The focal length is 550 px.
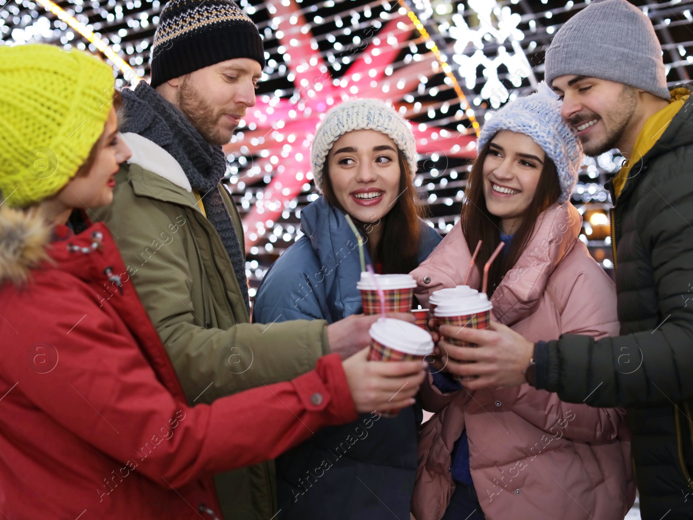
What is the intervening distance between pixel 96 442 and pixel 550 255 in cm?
125

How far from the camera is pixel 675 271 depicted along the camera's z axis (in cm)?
129

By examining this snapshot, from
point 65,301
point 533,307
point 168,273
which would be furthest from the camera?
point 533,307

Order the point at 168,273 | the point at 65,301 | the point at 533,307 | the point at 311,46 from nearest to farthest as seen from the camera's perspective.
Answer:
the point at 65,301 < the point at 168,273 < the point at 533,307 < the point at 311,46

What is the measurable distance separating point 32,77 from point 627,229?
4.70ft

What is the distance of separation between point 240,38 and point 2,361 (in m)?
1.49

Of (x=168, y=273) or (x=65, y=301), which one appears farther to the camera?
(x=168, y=273)

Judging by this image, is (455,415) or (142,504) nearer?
(142,504)

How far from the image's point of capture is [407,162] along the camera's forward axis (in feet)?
6.89

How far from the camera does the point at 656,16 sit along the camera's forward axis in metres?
3.92

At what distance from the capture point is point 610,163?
4.00 meters

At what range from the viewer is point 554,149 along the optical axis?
176cm

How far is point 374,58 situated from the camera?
16.0ft

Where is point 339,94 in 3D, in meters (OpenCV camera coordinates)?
(-0.06, -1.50, 4.98)

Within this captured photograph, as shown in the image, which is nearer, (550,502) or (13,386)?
(13,386)

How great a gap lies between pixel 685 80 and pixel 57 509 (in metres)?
5.00

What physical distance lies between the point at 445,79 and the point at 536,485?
13.4 feet

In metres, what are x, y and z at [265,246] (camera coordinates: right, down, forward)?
(-0.94, -0.16, 6.35)

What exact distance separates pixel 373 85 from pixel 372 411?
416cm

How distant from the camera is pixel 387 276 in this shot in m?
1.34

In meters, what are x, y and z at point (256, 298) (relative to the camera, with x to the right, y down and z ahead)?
(-0.29, 0.12, 1.78)

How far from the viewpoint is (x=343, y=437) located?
1607 mm

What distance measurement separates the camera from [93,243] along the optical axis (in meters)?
1.07
